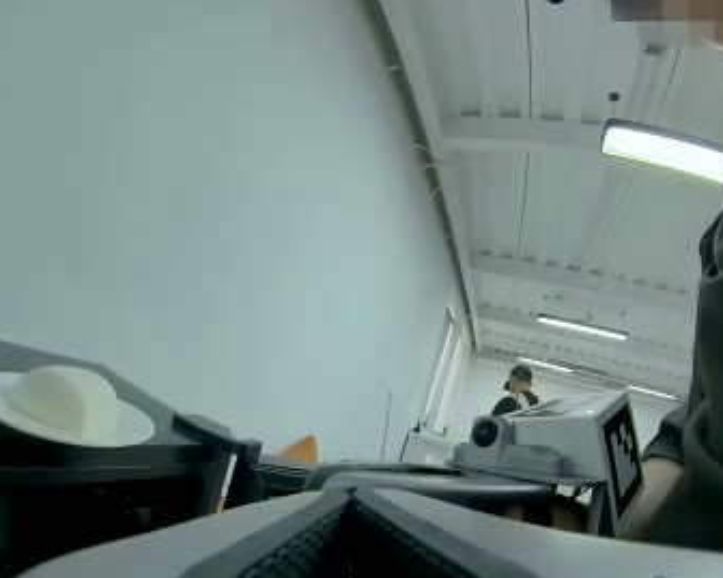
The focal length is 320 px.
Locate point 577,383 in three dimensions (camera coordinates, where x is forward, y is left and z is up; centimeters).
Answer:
(437.4, -334.0, -138.3)

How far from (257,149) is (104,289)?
60.8 cm

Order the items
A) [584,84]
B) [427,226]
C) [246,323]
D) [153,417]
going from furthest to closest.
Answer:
[427,226], [584,84], [246,323], [153,417]

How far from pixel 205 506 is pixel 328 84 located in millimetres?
1409

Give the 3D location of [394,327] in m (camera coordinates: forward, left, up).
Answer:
(2.160, -0.225, -0.258)

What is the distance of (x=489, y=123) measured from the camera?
6.348 ft

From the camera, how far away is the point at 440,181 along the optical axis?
2.415 meters

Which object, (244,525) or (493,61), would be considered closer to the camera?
(244,525)

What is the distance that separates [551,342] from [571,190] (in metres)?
2.894

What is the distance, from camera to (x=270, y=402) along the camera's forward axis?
1.146 meters

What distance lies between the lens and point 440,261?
2.851 m

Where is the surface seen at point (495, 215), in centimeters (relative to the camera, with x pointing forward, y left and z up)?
(280.4, -119.7, 66.6)

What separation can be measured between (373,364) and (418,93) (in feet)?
5.323

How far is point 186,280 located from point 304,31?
0.990m

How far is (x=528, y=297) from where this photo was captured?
3.792 m

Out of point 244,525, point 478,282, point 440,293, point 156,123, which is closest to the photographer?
point 244,525

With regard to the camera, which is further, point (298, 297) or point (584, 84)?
point (584, 84)

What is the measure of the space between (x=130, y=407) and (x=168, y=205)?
1.902 feet

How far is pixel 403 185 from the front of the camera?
78.60 inches

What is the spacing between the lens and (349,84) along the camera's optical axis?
4.402 feet

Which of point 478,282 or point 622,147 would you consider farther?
point 478,282

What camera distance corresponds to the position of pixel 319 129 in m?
1.211

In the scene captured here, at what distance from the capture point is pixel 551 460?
0.128 metres
